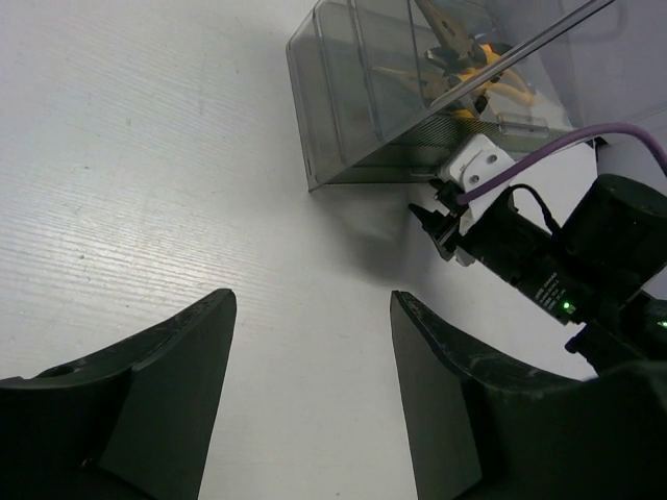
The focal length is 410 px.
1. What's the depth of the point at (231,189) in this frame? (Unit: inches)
About 14.5 in.
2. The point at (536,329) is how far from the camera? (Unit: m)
About 0.568 m.
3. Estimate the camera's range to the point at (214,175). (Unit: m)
About 0.361 m.
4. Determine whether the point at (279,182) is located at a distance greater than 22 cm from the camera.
Yes.
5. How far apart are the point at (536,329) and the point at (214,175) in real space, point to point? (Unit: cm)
About 47.7 cm.
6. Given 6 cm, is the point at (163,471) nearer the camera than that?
No.
